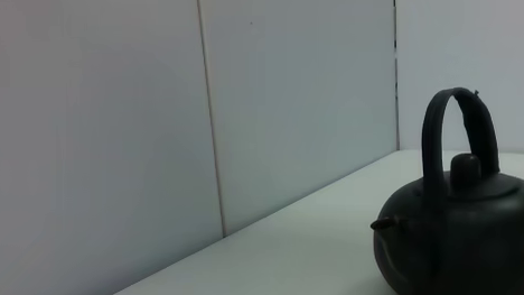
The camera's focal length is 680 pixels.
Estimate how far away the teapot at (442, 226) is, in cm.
48.1
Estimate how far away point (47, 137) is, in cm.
53.0
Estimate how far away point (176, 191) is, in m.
0.648
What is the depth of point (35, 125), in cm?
52.1
